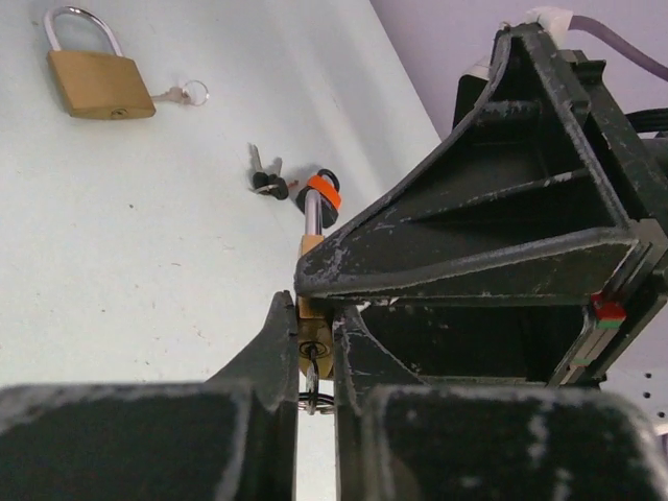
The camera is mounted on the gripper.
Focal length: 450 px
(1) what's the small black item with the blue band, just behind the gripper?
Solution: The band on it is orange, not blue, and it looks like a small padlock.
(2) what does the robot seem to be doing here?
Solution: picking up a brass padlock
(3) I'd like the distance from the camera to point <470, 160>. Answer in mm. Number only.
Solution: 142
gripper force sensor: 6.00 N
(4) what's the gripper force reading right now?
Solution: The gripper force sensor reads 6.00 N.
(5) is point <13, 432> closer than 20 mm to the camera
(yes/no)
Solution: no
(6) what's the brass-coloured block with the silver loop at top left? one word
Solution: padlock
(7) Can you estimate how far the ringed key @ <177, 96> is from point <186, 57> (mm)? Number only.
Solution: 55
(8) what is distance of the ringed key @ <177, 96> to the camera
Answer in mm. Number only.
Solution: 402
